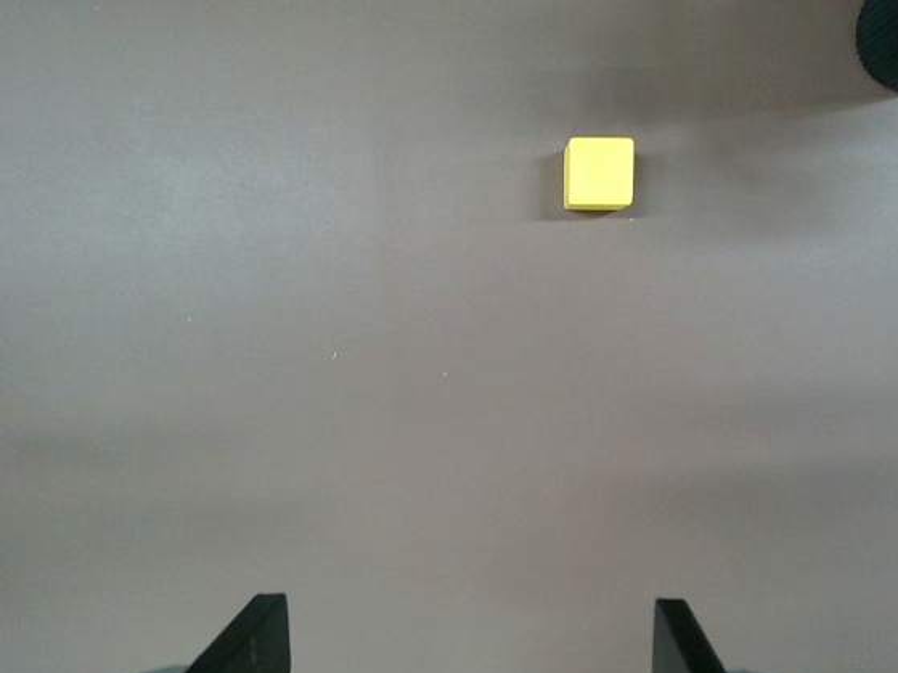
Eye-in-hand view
Q: will need to grip the yellow block at (598, 161), how wide is it
Use centimeters.
A: 5.1 centimetres
